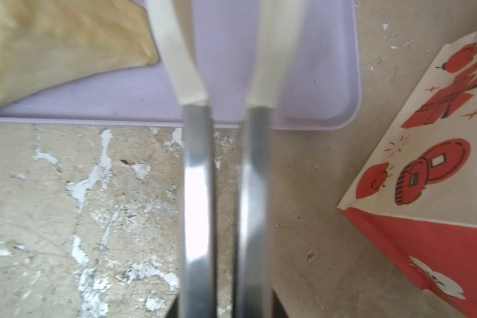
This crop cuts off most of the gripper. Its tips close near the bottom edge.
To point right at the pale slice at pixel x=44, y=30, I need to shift 98 mm left and 88 mm up.
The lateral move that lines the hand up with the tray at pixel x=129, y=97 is 75 mm left.
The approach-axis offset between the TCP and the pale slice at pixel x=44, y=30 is 84 mm.
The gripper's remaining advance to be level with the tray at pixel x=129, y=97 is 127 mm.
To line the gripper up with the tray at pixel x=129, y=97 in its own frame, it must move 45 mm up.
